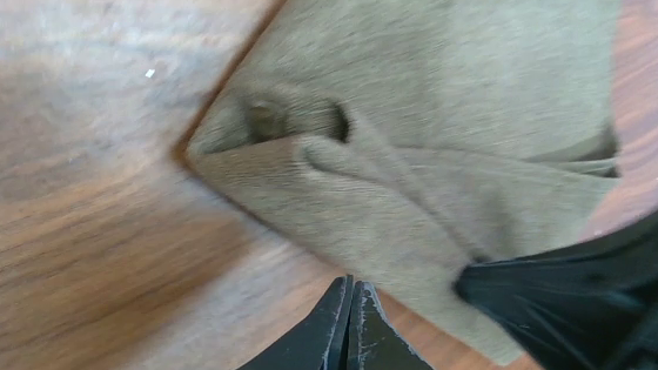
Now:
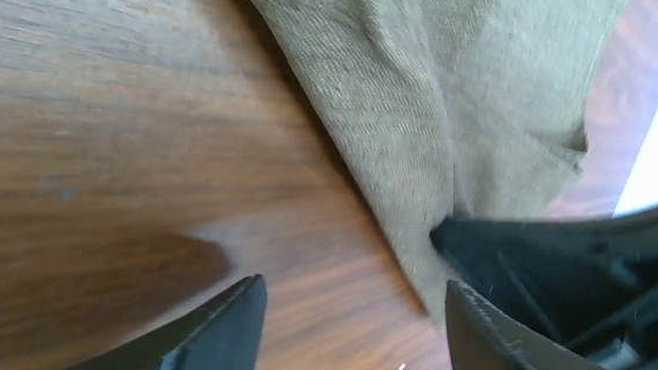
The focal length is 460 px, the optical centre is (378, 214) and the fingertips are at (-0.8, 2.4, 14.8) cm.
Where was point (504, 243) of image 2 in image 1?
[515, 285]
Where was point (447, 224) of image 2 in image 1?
[467, 275]
